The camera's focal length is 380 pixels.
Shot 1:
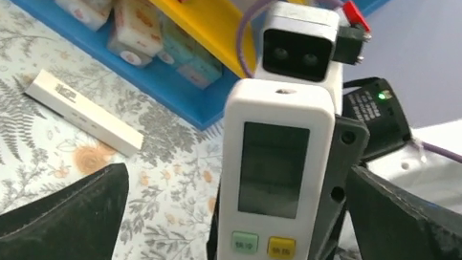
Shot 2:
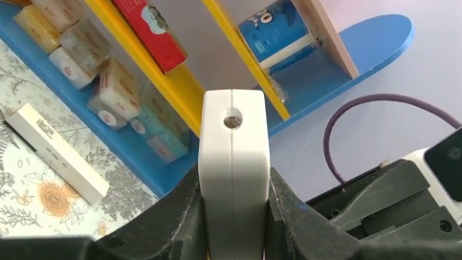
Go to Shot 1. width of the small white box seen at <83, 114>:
3.5 cm.
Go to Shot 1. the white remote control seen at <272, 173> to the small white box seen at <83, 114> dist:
38.1 cm.
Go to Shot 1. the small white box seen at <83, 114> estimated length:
14.9 cm.
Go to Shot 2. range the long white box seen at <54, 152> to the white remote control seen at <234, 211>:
42.0 cm.
